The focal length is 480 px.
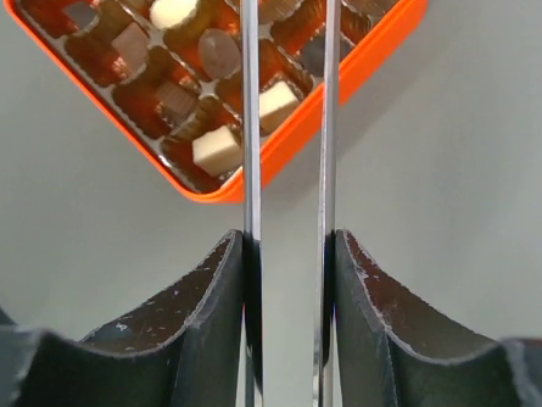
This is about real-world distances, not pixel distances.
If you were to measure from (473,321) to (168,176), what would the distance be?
18.9cm

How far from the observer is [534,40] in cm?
26.6

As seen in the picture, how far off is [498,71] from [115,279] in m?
0.273

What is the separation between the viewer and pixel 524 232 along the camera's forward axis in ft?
0.872

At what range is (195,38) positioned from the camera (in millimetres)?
285

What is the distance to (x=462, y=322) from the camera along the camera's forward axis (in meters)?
0.272

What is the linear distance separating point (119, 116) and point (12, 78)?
0.419ft

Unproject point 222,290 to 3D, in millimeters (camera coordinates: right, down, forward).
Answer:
(-10, 17, 98)

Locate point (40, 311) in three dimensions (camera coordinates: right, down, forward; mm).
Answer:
(-153, 71, 331)

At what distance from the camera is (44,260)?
331 millimetres

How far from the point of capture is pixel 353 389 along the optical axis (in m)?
0.090

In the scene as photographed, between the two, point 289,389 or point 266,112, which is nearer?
point 266,112

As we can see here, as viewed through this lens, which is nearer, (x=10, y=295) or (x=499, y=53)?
(x=499, y=53)

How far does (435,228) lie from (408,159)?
0.044 m

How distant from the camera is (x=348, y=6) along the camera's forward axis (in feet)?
0.818

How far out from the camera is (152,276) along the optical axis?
31.4 centimetres

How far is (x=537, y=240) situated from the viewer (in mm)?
264

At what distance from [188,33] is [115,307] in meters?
0.180

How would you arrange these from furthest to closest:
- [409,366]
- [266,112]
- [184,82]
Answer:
1. [184,82]
2. [266,112]
3. [409,366]

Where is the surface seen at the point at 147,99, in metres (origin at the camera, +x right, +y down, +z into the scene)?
(-0.074, -0.063, 0.289)

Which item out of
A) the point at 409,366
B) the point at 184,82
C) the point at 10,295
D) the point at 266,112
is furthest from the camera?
the point at 10,295

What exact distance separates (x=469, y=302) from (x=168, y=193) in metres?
0.196

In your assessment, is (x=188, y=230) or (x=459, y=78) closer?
(x=459, y=78)
